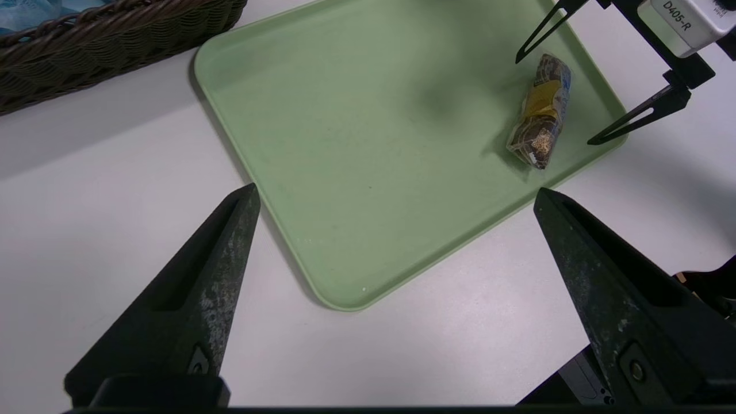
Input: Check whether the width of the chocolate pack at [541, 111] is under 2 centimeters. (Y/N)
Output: N
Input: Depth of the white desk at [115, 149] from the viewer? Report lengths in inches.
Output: 11.9 inches.
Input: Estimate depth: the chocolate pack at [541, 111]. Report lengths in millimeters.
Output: Estimated at 346 millimeters.
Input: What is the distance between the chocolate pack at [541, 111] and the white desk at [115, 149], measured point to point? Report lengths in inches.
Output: Estimated: 14.8 inches.
